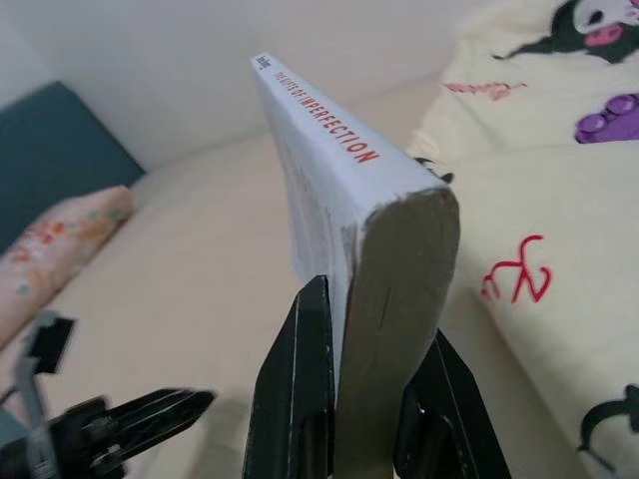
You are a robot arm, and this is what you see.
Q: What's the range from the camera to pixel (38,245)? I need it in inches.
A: 39.1 inches
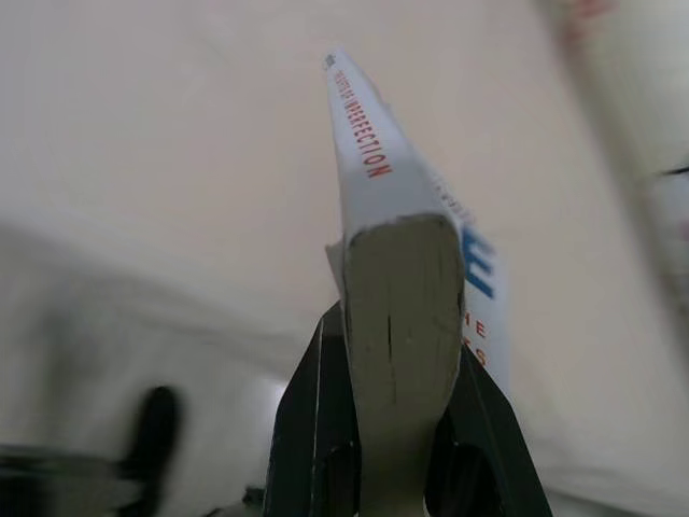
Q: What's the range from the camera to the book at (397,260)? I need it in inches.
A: 2.2 inches
